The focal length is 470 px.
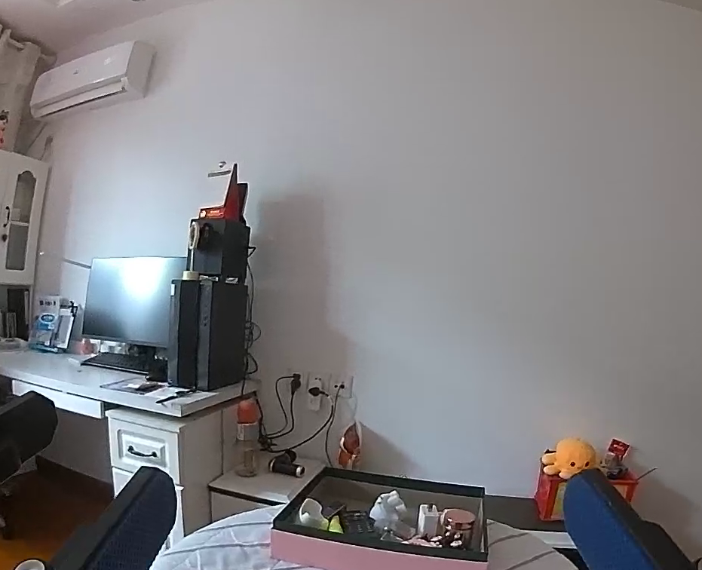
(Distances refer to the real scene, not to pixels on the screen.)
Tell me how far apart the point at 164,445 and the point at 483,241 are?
126.5 cm

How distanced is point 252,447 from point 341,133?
1.223m

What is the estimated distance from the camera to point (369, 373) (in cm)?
167.0

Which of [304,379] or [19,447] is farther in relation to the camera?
[304,379]

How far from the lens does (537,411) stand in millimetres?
1518

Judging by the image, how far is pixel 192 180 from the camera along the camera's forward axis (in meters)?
1.936

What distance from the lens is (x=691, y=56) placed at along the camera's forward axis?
147.2cm

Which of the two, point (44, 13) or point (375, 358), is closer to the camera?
point (375, 358)

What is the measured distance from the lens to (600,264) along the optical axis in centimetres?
151.7

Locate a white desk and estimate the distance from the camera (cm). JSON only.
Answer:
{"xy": [103, 386], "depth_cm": 137.9}

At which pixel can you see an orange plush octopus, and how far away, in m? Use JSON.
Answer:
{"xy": [573, 455], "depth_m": 1.297}

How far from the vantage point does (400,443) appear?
5.312 ft

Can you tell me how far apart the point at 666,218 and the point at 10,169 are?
304.9 cm

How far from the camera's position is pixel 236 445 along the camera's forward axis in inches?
58.62

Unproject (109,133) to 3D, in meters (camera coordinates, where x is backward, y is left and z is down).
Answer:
(-2.108, 1.250, -0.822)

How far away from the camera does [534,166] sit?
160.5 cm

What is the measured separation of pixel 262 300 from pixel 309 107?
818 millimetres

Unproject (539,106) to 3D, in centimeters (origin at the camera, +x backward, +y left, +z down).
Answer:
(-162.0, -72.1, -71.4)

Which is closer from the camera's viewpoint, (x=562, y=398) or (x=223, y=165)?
(x=562, y=398)

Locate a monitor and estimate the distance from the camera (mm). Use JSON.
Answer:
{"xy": [134, 302], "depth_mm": 1760}
